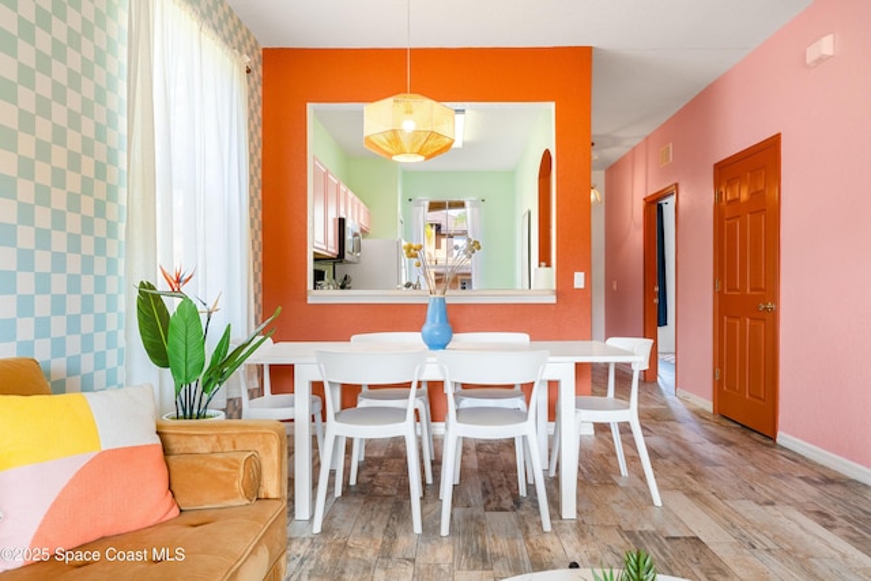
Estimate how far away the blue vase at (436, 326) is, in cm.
265.6
